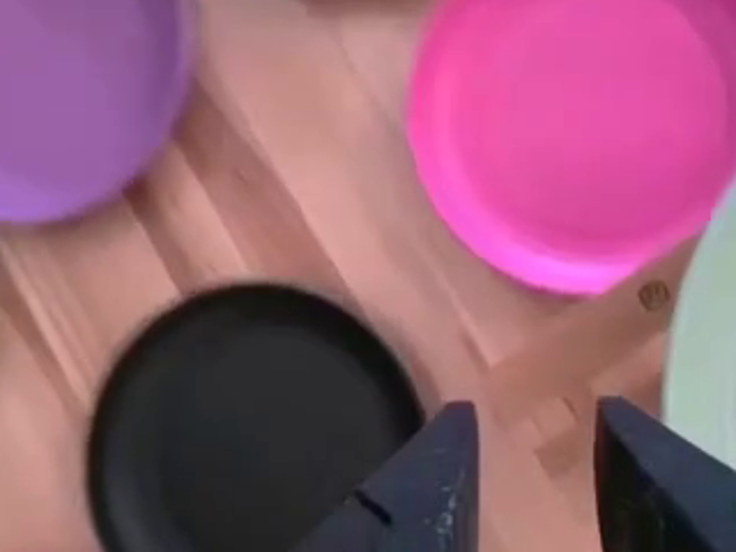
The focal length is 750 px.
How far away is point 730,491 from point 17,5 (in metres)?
0.520

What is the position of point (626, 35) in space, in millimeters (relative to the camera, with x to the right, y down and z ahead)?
(136, -126, 381)

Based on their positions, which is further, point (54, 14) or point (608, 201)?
point (54, 14)

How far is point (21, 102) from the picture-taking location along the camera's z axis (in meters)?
0.487

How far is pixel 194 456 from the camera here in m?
0.430

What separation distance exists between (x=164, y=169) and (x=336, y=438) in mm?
190

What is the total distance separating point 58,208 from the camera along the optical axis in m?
0.459

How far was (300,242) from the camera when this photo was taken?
16.97 inches

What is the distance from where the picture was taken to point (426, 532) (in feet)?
0.213

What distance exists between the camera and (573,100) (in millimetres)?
387

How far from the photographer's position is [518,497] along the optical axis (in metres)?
0.382

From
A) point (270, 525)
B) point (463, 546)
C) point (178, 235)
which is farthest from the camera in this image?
point (178, 235)

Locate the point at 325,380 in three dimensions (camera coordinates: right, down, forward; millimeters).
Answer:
(-22, 57, 409)

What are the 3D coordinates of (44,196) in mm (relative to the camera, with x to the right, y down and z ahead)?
(-188, -46, 468)

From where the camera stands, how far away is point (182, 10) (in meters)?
0.437

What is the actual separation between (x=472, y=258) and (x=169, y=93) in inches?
7.82

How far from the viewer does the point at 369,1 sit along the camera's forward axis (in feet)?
1.416

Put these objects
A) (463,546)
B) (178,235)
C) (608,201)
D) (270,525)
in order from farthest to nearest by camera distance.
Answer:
(178,235), (270,525), (608,201), (463,546)

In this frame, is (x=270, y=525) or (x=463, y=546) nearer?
(x=463, y=546)

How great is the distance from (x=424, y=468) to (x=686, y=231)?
12.68 inches

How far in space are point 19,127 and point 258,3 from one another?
0.545 feet

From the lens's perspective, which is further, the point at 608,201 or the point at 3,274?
the point at 3,274

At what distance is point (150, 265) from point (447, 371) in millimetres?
188
